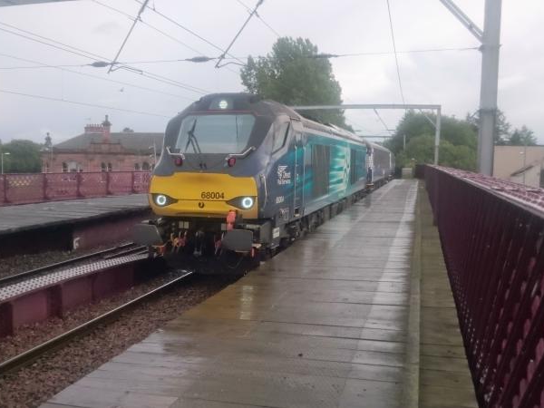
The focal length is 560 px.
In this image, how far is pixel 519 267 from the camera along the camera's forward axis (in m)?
2.79

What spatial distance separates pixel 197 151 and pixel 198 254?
1.79 m

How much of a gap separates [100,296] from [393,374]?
6.84 meters

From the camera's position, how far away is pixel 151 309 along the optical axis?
8905 millimetres

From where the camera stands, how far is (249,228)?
917cm

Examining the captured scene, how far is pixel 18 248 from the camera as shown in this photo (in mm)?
12861

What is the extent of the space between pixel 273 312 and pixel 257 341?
101cm

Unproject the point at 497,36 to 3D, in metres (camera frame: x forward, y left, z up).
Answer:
(8.88, -3.57, 2.66)

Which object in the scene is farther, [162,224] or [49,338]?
[162,224]

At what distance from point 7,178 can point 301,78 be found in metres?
43.4

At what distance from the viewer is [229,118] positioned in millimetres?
9905

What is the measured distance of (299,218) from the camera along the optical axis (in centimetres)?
1153

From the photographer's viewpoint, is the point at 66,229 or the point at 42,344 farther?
the point at 66,229

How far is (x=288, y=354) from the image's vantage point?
5.01m

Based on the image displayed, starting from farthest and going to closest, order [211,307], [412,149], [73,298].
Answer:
[412,149] > [73,298] > [211,307]

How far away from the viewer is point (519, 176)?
3772cm

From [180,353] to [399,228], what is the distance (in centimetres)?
1011

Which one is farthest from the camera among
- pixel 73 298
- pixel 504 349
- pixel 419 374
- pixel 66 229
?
pixel 66 229

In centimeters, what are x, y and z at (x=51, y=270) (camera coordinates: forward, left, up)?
(1174, 468, -141)

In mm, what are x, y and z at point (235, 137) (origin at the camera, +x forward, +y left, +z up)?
(9695, 641, 1162)

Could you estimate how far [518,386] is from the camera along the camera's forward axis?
101 inches

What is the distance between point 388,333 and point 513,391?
3037 millimetres

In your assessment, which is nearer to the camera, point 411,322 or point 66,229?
point 411,322
